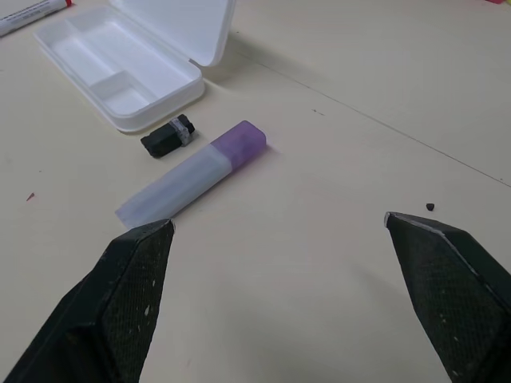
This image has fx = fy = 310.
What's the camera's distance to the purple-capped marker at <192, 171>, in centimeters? It's roughly 21.7 centimeters from the lens.
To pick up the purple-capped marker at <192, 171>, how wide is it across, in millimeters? roughly 27 millimeters
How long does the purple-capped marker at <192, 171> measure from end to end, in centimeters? Best guess, 11.6 centimeters.
